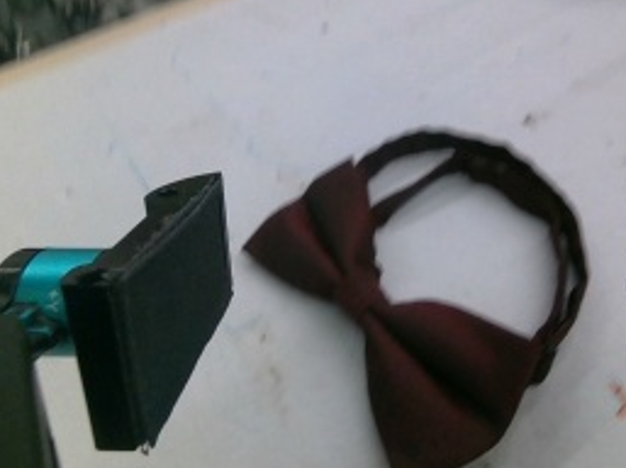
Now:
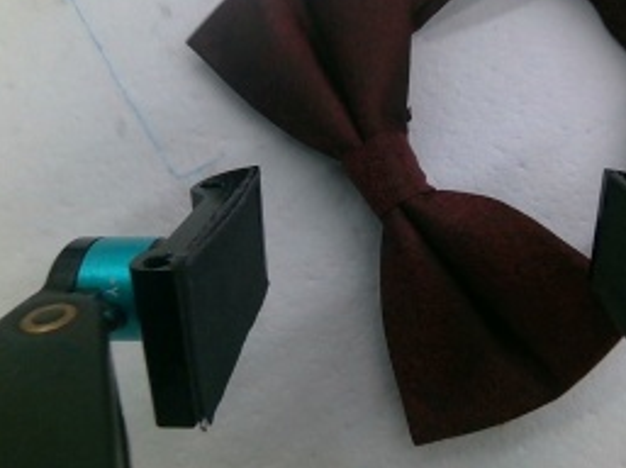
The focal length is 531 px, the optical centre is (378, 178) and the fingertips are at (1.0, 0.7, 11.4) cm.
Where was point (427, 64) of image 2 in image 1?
[394, 243]
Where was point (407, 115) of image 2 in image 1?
[377, 267]
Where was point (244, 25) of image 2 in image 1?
[274, 231]
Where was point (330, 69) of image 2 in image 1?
[324, 243]
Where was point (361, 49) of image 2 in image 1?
[340, 228]
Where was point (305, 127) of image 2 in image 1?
[310, 279]
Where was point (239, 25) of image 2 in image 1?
[272, 232]
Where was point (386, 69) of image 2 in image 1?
[356, 235]
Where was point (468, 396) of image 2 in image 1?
[436, 447]
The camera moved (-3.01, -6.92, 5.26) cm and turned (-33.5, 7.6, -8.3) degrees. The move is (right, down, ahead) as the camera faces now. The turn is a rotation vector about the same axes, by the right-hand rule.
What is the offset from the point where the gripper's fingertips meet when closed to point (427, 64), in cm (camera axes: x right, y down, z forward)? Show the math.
Same point in image 1: (394, 243)
Lens distortion: small
Without the rotation = (394, 243) rotated by (33.5, -7.6, 8.3) degrees = (334, -91)
Shift in y = -91 − 64 = -155 px
Pixels from centre = -91 − 178 = -269 px
Depth = (focal length × move down − pixels from centre × move ahead) / shift = (531 × (-6.92) − (-269) × 5.26) / (-155) = (-3674.52 − (-1414.94)) / (-155) = -2259.58 / (-155) = 14.6 cm
Right of the camera = (x − centre x) × depth / focal length = (427 − 378) × 14.6 / 531 = 1.3 cm
Down from the camera = (y − centre y) × depth / focal length = (64 − 178) × 14.6 / 531 = -3.1 cm
Offset = (right, down, depth) − fingertips = (1.3, -3.1, 14.6) − (1.0, 0.7, 11.4) = (0.3, -3.8, 3.2) cm
Would closing now pinch that exact spot? no
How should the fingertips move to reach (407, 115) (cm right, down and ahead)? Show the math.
Same point in image 1: (377, 267)
Lens distortion: small
Without the rotation = (377, 267) rotated by (33.5, -7.6, 8.3) degrees = (312, -65)
Shift in y = -65 − 115 = -180 px
Pixels from centre = -65 − 178 = -243 px
Depth = (focal length × move down − pixels from centre × move ahead) / shift = (531 × (-6.92) − (-243) × 5.26) / (-180) = (-3674.52 − (-1278.18)) / (-180) = -2396.34 / (-180) = 13.3 cm
Right of the camera = (x − centre x) × depth / focal length = (407 − 378) × 13.3 / 531 = 0.7 cm
Down from the camera = (y − centre y) × depth / focal length = (115 − 178) × 13.3 / 531 = -1.6 cm
Offset = (right, down, depth) − fingertips = (0.7, -1.6, 13.3) − (1.0, 0.7, 11.4) = (-0.3, -2.3, 1.9) cm
Would closing now pinch that exact spot? no
